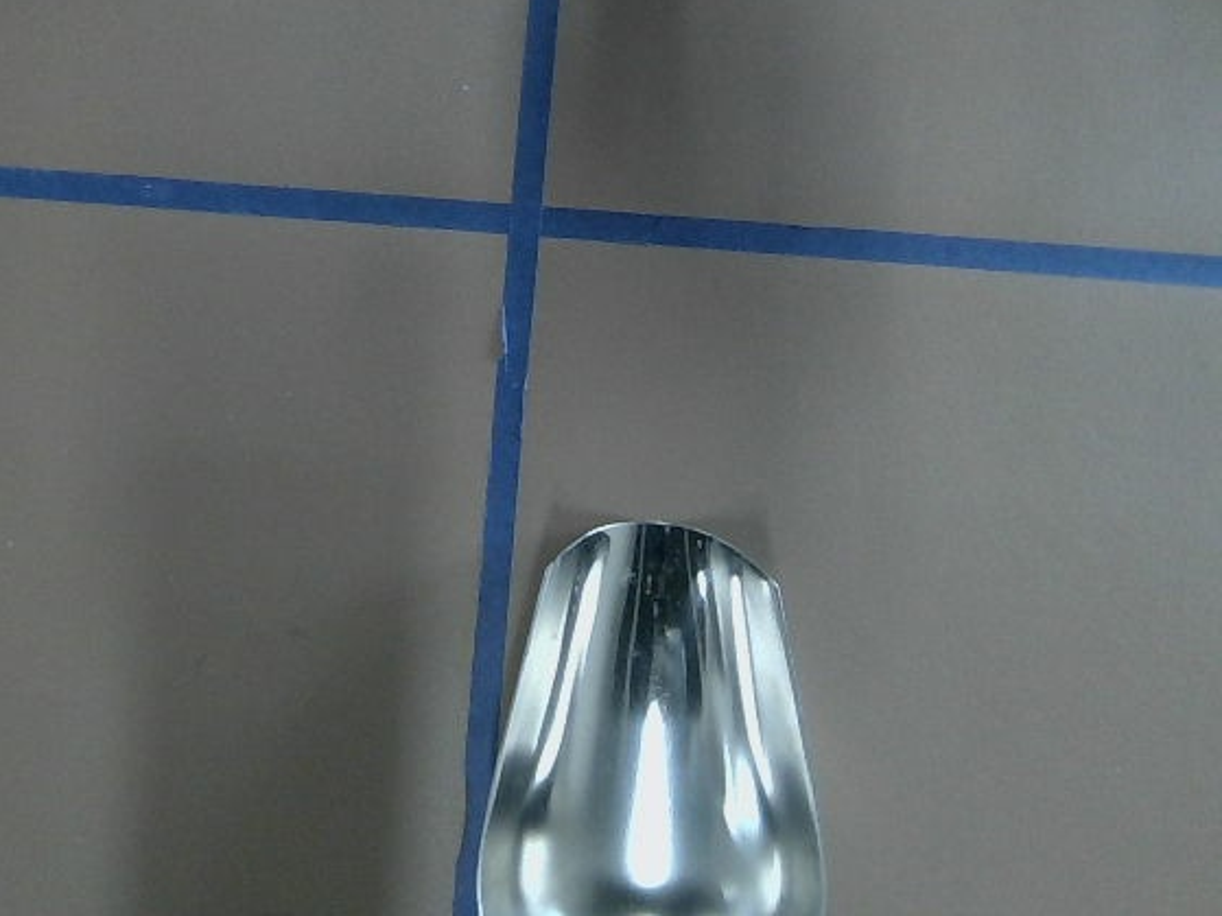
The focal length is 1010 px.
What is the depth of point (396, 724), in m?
0.332
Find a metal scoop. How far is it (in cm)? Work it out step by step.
Location: (663, 744)
Opposite edges: (506, 719), (799, 719)
Size in the image = 799 - 506 = 293 px
Real size ≈ 9.2 cm
Distance = focal length · real size / size in the image = 1010 · 9.2 / 293 = 31.7 cm
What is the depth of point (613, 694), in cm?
31.1
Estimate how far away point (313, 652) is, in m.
0.332
